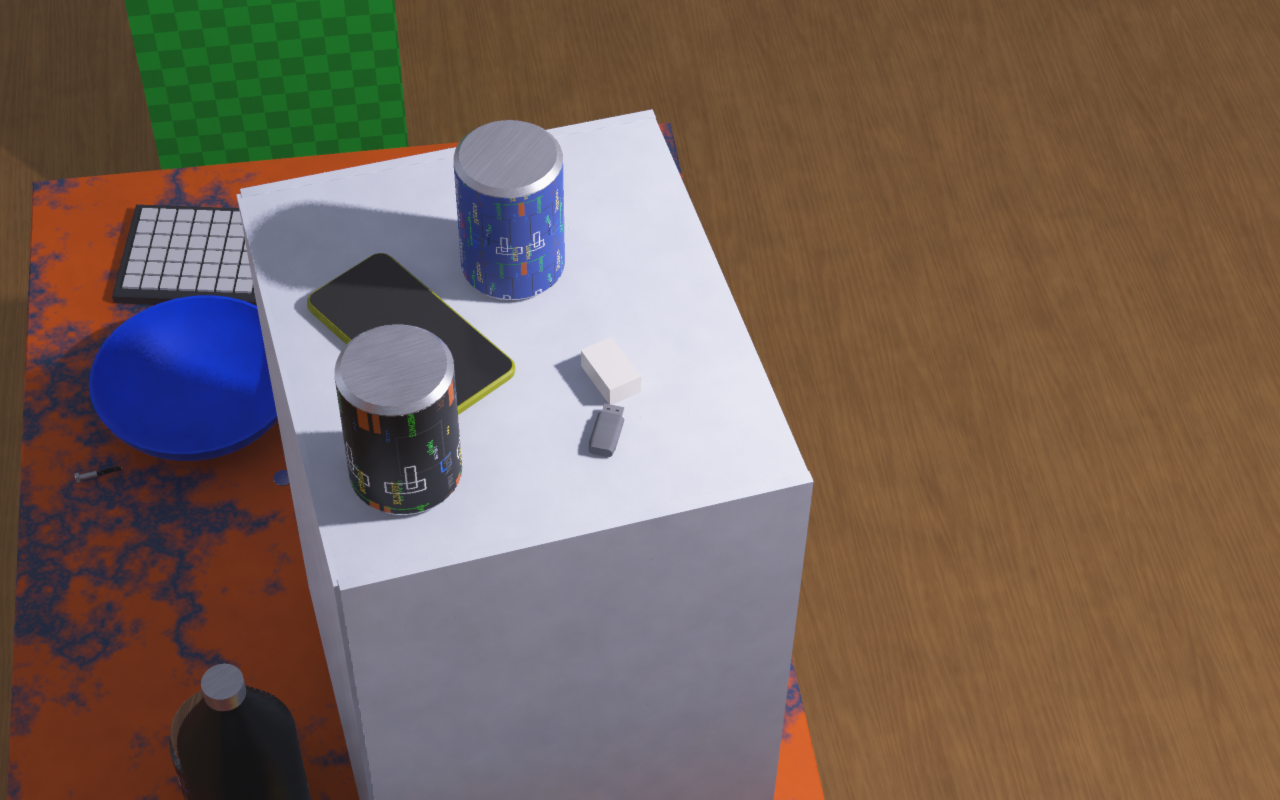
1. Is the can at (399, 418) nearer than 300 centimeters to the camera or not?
yes
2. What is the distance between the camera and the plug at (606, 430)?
143 centimeters
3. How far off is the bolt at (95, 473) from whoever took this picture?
204 centimeters
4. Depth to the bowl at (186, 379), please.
212 centimeters
